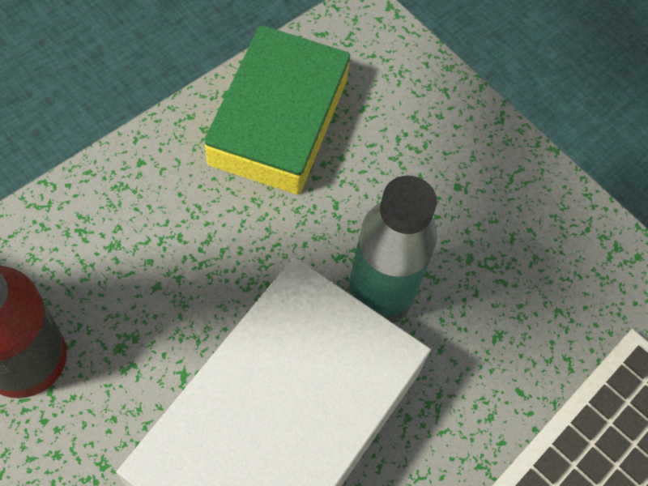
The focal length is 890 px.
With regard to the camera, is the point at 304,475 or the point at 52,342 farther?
the point at 52,342

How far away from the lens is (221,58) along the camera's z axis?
159.8 cm

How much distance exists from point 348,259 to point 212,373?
0.143 m

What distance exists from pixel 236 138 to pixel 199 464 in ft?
0.754

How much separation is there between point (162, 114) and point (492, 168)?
24.6 centimetres

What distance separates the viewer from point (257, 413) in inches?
20.00

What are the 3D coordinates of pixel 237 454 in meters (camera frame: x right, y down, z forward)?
(-0.048, 0.118, 0.497)

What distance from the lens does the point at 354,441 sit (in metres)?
0.505

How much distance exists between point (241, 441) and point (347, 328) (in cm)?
9.2

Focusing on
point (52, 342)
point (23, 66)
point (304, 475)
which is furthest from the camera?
point (23, 66)

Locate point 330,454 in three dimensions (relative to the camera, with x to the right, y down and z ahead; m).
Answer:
(0.003, 0.118, 0.500)

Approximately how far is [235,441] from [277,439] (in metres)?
0.024

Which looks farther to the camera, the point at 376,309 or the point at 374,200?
the point at 374,200

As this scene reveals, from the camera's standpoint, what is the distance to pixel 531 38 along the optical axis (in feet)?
5.471

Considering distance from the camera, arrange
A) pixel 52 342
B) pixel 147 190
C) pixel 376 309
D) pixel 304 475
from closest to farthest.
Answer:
1. pixel 304 475
2. pixel 52 342
3. pixel 376 309
4. pixel 147 190

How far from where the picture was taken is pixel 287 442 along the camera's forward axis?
50.2cm

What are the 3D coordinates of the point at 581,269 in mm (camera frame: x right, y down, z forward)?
(180, 18, 624)

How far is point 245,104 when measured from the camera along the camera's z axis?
0.627 meters

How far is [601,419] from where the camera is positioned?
558 millimetres

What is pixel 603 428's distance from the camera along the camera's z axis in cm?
55.8

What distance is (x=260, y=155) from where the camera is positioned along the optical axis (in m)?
0.609

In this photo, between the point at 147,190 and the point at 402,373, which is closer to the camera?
the point at 402,373

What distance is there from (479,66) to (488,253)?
1072 mm
